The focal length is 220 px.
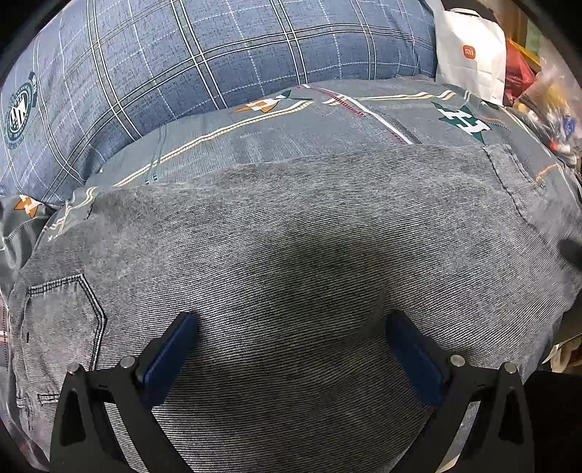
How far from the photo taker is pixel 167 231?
12.3cm

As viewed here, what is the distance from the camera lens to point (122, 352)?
0.297ft

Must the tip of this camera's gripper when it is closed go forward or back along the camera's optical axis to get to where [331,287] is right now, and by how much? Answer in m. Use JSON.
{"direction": "back", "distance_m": 0.030}

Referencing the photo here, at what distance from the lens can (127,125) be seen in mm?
255

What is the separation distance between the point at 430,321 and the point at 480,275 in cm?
4.7

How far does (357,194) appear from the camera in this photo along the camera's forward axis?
0.13m

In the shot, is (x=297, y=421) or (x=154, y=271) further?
(x=154, y=271)

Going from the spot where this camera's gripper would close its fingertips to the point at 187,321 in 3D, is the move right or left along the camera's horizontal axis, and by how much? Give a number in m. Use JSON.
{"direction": "left", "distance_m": 0.046}

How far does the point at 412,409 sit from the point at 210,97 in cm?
42.9

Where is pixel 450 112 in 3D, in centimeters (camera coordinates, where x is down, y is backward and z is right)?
(-17.6, -19.1, 20.6)

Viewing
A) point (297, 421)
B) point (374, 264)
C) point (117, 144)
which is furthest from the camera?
point (117, 144)

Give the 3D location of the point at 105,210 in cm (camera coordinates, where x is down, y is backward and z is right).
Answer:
(-3.2, -13.7, -15.3)

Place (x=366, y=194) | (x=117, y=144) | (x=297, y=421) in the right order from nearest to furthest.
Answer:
(x=297, y=421), (x=366, y=194), (x=117, y=144)

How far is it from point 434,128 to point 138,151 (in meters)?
0.38

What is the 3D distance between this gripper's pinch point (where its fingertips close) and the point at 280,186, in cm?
7.3

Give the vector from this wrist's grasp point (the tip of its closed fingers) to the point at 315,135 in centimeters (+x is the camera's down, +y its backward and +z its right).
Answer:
(-13.2, -4.4, 2.2)

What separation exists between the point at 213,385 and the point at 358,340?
0.07 m

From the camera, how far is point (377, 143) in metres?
0.16

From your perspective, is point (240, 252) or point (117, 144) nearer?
point (240, 252)

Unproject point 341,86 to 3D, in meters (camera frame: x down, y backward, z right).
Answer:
(-0.235, -0.256, 0.074)

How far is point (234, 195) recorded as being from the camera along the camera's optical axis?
131 mm

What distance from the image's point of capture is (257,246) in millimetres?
114

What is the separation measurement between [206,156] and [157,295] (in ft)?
0.45

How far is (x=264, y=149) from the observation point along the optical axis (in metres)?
0.17

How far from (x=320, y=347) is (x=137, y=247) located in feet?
0.41

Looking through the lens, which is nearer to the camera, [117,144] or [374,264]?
[374,264]

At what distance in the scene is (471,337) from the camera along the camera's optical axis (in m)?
0.08
